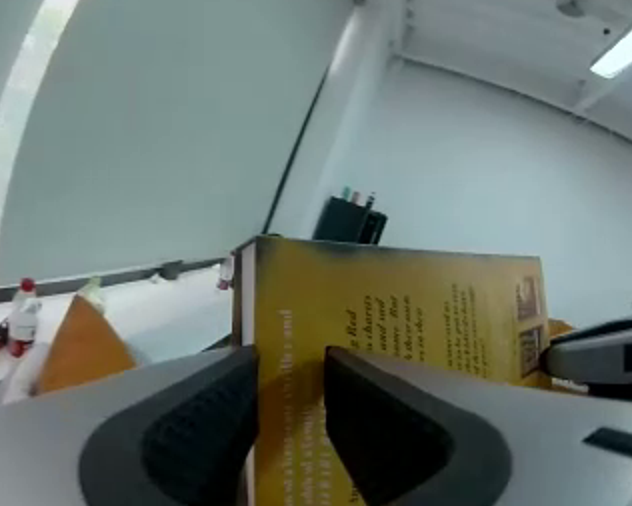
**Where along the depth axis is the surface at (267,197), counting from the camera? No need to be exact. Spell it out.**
one hundred ninety-seven centimetres

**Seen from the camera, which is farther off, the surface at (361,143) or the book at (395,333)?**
the surface at (361,143)

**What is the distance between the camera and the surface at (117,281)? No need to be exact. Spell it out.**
one hundred seven centimetres

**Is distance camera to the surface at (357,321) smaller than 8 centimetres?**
no

